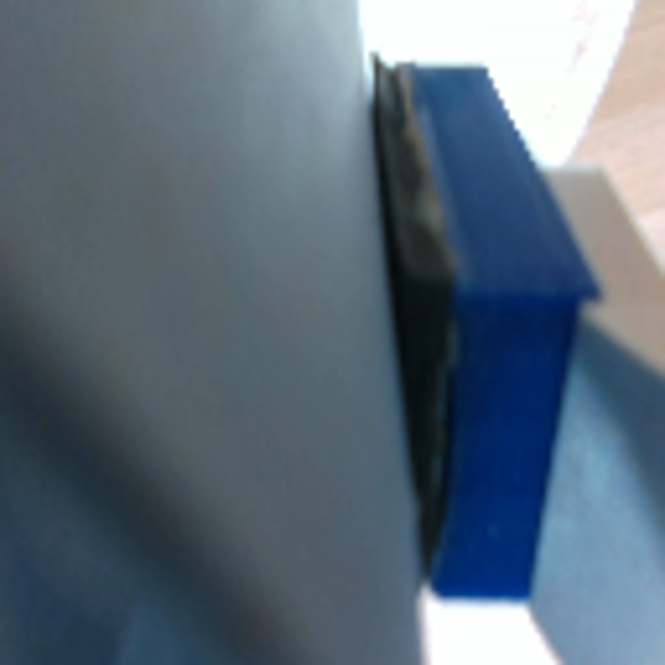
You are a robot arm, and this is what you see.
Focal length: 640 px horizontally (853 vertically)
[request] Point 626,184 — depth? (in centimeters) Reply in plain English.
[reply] Point 626,184 appears at a camera distance of 24.0 cm.
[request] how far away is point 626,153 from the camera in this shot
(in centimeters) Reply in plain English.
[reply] The depth of point 626,153 is 23.5 cm.
